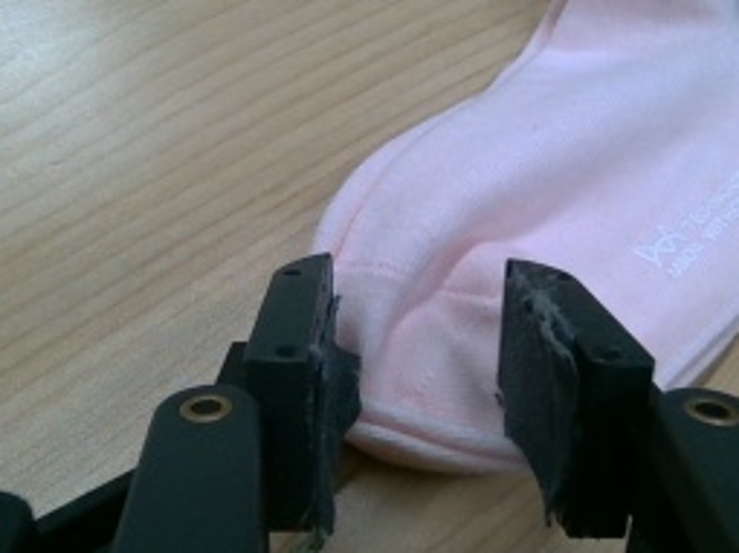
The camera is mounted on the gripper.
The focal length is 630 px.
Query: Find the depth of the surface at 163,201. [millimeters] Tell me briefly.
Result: Approximately 128 mm.
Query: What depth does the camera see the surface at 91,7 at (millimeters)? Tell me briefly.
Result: I'd say 157 mm.
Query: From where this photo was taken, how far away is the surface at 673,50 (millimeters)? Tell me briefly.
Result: It's 165 mm away.
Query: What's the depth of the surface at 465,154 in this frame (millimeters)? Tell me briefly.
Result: Roughly 120 mm.
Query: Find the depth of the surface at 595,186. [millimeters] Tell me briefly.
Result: Depth: 129 mm.
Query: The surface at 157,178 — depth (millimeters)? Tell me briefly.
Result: 131 mm or so.
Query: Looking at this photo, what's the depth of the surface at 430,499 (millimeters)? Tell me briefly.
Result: The surface at 430,499 sits about 102 mm away.
